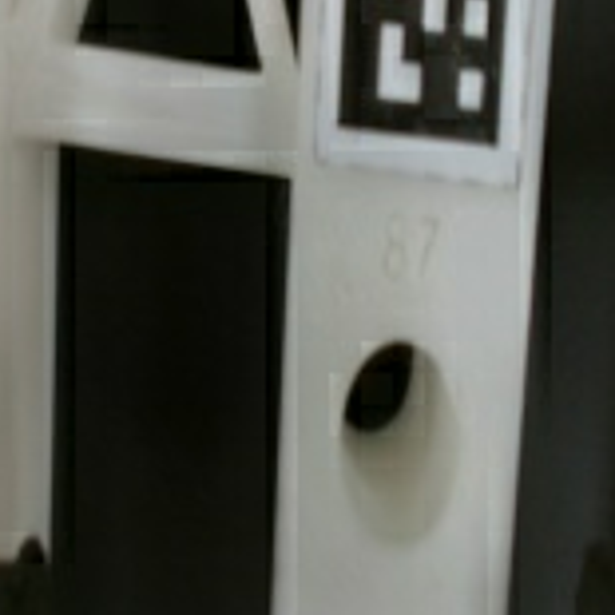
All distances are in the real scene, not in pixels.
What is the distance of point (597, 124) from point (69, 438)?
0.314ft

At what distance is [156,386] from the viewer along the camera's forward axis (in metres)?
0.109

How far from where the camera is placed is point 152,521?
0.111m

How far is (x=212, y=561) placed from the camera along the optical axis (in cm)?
11.3

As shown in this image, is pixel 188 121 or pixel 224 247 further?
pixel 224 247

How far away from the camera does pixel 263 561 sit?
0.113m

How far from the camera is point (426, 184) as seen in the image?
79 millimetres

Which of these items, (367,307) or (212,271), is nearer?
(367,307)

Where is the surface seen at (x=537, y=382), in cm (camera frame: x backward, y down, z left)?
(-11.2, 0.7, -4.0)

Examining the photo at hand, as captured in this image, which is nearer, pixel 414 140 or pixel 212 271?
pixel 414 140

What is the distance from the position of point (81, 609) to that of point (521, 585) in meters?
0.079

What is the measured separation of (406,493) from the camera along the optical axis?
9.3 cm

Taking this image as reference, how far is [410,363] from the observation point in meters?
0.109

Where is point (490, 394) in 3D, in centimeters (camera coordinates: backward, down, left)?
(-8.2, 0.6, -2.3)

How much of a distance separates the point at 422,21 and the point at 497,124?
0.012m

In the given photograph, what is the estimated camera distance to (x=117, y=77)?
85 mm

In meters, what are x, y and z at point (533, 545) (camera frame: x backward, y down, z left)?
(-0.115, 0.024, -0.040)

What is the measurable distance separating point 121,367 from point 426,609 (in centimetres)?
5.6

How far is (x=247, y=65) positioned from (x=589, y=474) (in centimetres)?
7.2

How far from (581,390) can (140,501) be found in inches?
3.07

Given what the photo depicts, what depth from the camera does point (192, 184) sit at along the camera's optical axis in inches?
4.18
